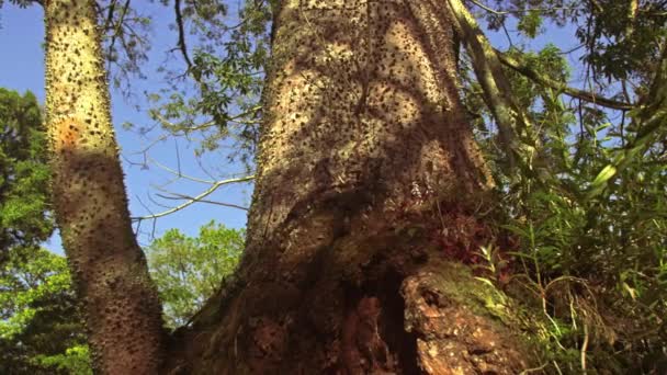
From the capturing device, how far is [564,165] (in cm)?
138

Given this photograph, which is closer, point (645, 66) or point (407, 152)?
point (407, 152)

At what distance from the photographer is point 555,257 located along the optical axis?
1.32 m

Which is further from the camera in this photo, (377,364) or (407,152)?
(407,152)

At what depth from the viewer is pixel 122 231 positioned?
6.26 feet

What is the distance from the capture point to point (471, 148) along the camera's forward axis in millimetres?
1953

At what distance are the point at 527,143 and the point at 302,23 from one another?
44.1 inches

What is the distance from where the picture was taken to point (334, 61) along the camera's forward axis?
2035 millimetres

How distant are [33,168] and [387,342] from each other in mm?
18708

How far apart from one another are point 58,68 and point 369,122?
3.83 feet

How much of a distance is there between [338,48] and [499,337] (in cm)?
125

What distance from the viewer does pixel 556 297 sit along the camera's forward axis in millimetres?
1292

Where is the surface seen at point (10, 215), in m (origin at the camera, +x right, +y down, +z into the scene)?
(-9.06, 0.78, 16.11)

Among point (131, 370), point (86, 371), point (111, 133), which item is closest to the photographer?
point (131, 370)

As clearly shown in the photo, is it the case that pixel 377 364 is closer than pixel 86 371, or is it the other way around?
pixel 377 364

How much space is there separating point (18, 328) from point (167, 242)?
231 inches

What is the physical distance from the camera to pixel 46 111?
6.86 ft

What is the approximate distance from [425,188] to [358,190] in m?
0.20

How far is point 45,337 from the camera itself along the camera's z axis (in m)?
16.7

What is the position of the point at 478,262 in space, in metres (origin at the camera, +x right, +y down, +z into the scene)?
(0.35, 0.18, 1.39)

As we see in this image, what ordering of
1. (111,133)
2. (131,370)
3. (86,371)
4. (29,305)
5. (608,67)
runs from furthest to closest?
(29,305), (86,371), (608,67), (111,133), (131,370)

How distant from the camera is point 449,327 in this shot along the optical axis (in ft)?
3.96

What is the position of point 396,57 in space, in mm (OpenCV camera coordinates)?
(222, -458, 2023)
